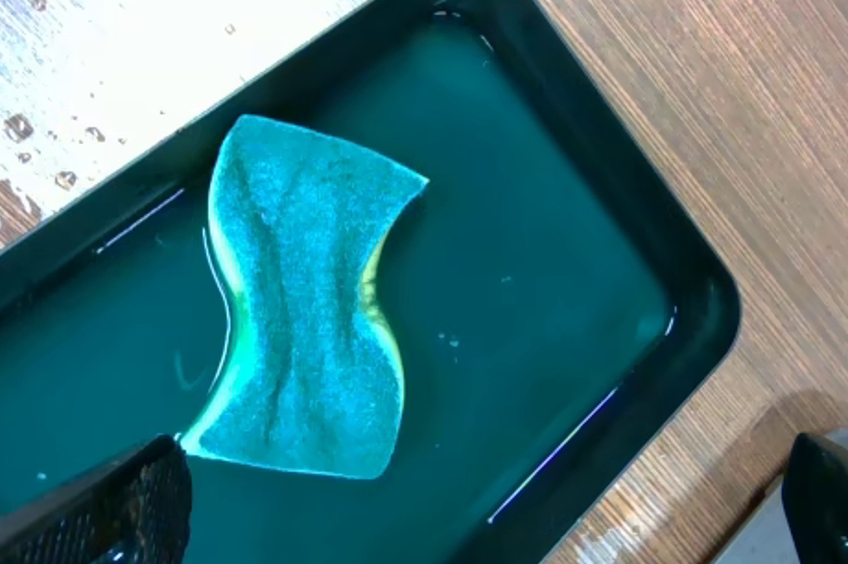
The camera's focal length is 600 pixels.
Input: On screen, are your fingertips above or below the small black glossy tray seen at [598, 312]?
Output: below
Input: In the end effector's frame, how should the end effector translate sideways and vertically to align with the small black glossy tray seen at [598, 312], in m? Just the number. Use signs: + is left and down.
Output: (-0.049, 0.066)
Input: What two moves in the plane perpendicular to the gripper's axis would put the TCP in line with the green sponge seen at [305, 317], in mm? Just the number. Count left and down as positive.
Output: (58, 31)
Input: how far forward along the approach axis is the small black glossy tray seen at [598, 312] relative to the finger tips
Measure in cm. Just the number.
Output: 15.5
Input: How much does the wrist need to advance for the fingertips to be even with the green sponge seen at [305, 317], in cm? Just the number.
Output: 9.5
